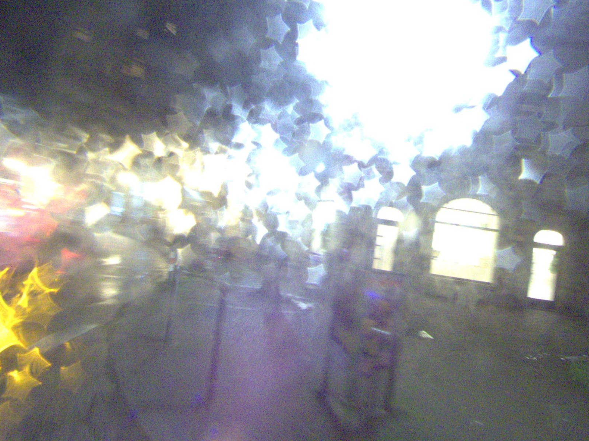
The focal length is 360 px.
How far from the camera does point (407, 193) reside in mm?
12262

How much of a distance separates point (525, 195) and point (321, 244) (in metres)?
7.69

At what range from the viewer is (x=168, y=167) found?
2960 cm

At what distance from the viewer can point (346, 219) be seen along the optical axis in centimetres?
1251

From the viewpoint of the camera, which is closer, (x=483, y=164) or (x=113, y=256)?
(x=113, y=256)

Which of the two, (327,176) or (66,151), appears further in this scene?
(66,151)

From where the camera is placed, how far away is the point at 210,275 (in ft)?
32.3

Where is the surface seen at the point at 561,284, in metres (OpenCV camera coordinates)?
(9.11, 2.08, 11.78)

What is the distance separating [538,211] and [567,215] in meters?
0.96

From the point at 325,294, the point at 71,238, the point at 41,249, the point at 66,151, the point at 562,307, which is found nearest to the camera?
the point at 325,294

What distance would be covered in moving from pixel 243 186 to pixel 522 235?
15.3 m

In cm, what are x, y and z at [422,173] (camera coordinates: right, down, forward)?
(440, -155, 1222)

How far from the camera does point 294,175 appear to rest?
7.47m

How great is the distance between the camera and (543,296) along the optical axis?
40.5ft

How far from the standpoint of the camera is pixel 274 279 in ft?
24.1

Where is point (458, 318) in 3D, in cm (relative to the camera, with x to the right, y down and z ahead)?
(397, 229, 852)

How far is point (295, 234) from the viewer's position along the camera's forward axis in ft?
52.6

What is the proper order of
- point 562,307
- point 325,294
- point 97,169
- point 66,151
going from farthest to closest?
point 97,169
point 66,151
point 562,307
point 325,294

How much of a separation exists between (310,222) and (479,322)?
318 inches

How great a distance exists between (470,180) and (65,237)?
1501cm

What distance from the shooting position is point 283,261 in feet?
24.3

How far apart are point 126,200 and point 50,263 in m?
25.1

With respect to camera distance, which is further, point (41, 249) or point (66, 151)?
point (66, 151)
